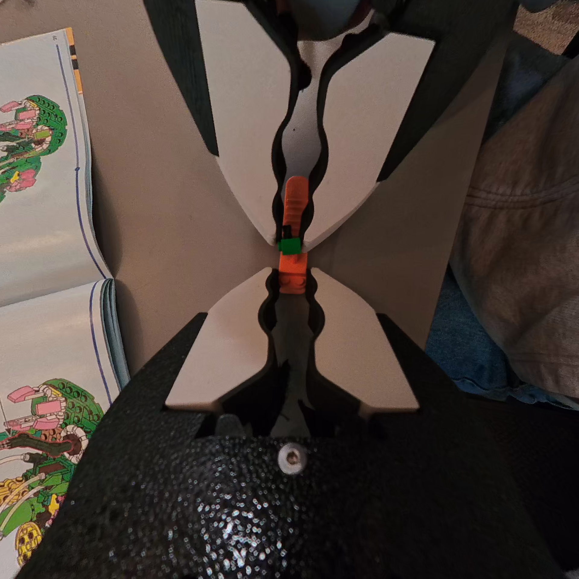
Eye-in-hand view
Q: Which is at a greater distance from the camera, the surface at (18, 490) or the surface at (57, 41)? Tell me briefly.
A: That's the surface at (57, 41).
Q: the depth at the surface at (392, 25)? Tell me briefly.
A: Roughly 65 mm from the viewpoint.
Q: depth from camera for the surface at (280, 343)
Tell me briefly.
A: Around 141 mm.
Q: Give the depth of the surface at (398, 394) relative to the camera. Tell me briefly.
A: 66 mm, roughly.
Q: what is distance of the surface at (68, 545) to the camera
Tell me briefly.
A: It's roughly 41 mm from the lens.
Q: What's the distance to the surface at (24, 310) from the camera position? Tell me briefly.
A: The depth is 135 mm.
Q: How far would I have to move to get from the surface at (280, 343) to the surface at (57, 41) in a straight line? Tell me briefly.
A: Close to 268 mm.
